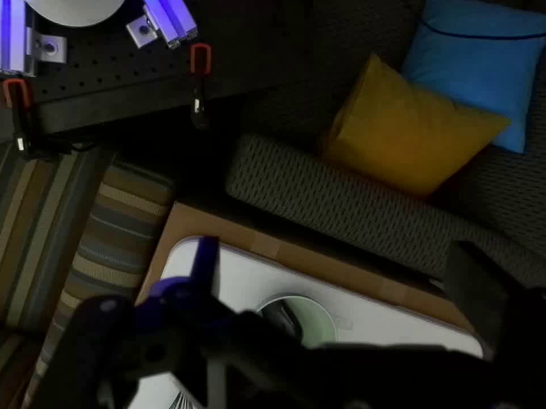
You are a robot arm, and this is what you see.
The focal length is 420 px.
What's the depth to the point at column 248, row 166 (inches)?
Roughly 28.5 inches.
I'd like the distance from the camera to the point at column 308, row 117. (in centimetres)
The depth is 85.6 centimetres.
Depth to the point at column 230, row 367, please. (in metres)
Depth: 0.092 metres.
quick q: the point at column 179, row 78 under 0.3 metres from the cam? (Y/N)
N.
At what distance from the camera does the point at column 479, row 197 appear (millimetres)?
The point at column 479, row 197 sits about 850 millimetres away.
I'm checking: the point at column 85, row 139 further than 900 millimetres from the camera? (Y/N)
N.
